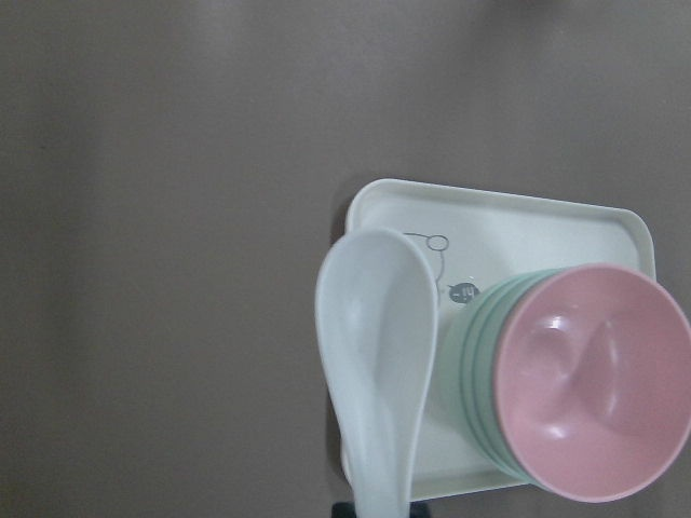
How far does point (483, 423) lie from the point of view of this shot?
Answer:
Approx. 27.8 cm
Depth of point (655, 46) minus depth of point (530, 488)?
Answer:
Approx. 13.4 cm
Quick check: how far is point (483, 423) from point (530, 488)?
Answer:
Approx. 15.5 cm
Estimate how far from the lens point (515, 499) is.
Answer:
Approx. 38.1 cm
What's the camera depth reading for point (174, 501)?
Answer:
Approx. 28.9 cm
